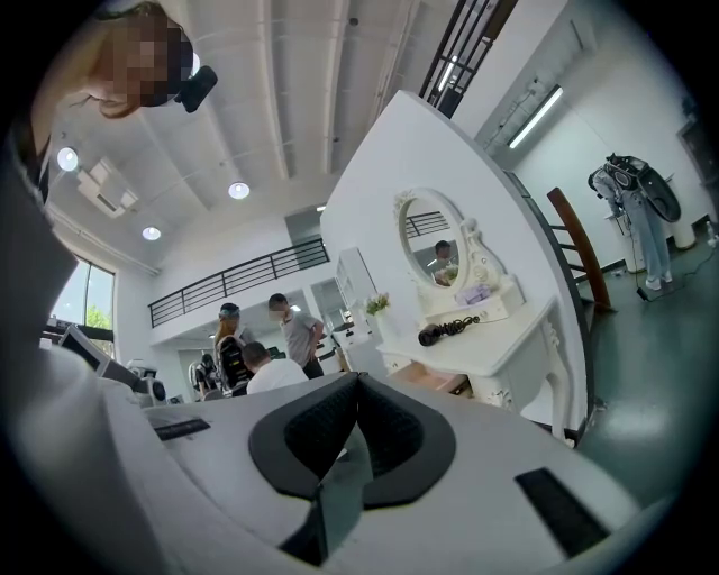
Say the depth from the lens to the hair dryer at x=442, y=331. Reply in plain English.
In this image, the depth of the hair dryer at x=442, y=331 is roughly 0.66 m.
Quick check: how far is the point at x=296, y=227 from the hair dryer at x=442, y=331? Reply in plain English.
The 3D distance between the point at x=296, y=227 and the hair dryer at x=442, y=331 comes to 5.20 m.
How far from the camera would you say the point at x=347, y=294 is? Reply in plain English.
In this image, the depth of the point at x=347, y=294 is roughly 2.53 m.
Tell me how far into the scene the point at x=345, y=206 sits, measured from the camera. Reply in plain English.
The depth at the point at x=345, y=206 is 2.07 m.
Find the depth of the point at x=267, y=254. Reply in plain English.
The camera is separated from the point at x=267, y=254 by 4.30 m.
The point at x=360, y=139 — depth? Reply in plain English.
Relative to the camera, the point at x=360, y=139 sits at a depth of 4.37 m.
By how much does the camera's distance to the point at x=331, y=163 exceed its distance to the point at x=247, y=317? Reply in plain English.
Taking the point at x=247, y=317 as the reference, the point at x=331, y=163 is farther away by 1.03 m.
